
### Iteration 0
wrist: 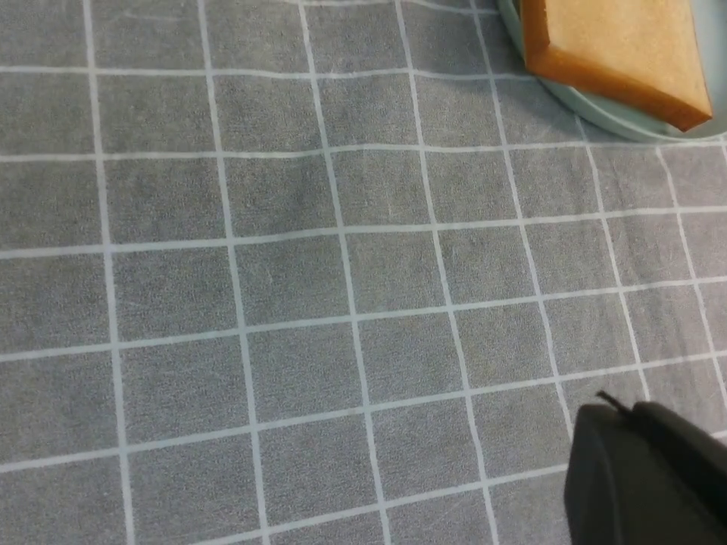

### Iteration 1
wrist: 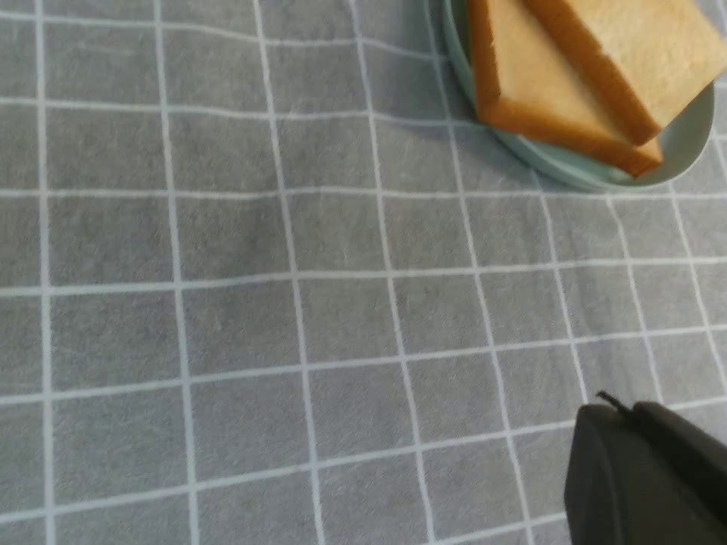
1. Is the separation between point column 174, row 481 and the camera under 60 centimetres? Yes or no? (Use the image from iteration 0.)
Yes.
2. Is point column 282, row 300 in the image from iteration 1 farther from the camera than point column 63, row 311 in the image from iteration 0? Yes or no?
Yes.
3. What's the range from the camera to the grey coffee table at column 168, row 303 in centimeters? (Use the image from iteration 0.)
26.8
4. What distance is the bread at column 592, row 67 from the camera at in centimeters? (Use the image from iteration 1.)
35.0
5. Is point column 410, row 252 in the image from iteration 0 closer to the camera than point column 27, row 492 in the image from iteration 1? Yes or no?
No.
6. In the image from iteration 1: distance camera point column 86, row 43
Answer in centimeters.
28.6
